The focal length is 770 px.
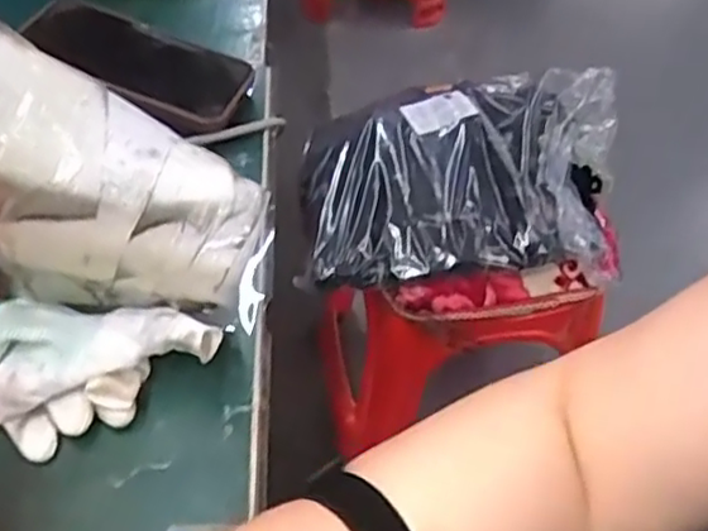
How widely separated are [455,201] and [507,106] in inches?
6.91

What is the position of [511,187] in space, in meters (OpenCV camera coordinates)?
(0.182, -0.090, 0.886)

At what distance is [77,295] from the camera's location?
0.41 m

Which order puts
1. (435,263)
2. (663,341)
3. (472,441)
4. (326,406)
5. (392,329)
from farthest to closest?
(326,406) → (392,329) → (435,263) → (472,441) → (663,341)

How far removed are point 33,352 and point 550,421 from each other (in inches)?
10.26

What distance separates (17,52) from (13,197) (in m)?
0.06

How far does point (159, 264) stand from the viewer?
0.36m

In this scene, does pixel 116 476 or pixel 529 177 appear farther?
pixel 529 177

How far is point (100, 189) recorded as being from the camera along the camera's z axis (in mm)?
327

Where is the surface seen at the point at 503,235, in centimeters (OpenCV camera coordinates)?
(16.3, -3.2, 83.4)

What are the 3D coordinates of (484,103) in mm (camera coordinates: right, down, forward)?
(159, -197, 929)

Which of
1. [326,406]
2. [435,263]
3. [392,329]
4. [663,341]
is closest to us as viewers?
[663,341]

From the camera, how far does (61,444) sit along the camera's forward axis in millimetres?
394

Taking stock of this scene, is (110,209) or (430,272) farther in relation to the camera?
(430,272)

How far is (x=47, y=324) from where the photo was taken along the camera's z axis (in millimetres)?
398

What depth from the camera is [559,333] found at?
0.91m

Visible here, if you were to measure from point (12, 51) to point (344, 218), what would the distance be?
533 millimetres

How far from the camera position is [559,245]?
2.769 ft

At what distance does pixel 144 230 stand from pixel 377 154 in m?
0.56

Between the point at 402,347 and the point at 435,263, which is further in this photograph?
the point at 402,347

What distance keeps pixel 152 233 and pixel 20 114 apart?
0.07 metres

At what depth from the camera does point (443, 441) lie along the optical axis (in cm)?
36.2

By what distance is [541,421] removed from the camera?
372mm
